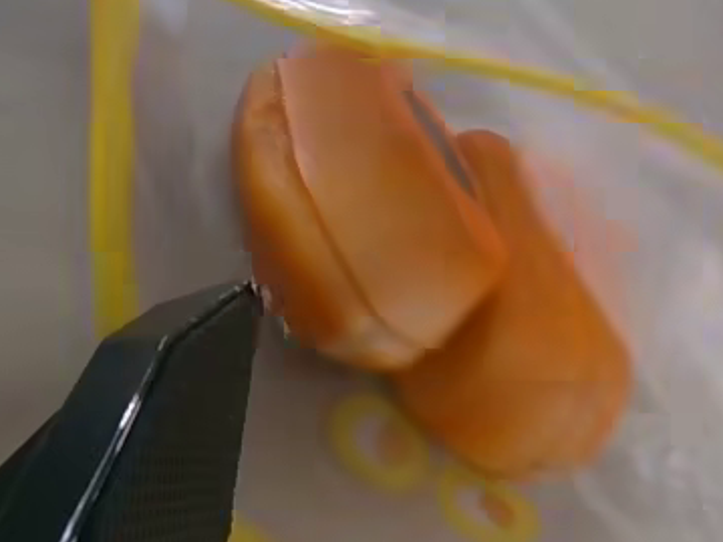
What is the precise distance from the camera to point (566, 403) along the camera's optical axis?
152mm

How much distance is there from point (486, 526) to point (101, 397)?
4.40 inches

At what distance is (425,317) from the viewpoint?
14.4cm

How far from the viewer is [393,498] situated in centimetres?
15.5

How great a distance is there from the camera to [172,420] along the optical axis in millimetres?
75

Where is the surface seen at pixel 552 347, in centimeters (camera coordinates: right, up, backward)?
(3.8, -1.5, -15.3)

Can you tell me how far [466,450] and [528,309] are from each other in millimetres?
30

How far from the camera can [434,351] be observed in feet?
0.506

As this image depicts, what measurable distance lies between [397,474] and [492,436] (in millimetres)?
21

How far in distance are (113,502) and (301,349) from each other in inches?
3.87

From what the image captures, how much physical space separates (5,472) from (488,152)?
0.126m

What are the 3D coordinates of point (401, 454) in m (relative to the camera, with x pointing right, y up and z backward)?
(0.009, -0.037, -0.162)

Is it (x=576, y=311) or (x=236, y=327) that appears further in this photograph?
(x=576, y=311)

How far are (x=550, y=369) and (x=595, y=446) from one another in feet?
0.070

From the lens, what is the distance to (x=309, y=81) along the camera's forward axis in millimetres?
156

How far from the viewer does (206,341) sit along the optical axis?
0.086 meters

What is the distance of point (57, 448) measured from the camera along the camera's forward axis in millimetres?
66

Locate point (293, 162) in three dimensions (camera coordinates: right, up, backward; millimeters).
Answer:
(-12, 20, -147)

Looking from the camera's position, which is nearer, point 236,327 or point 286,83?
point 236,327

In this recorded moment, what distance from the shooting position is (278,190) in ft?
0.477
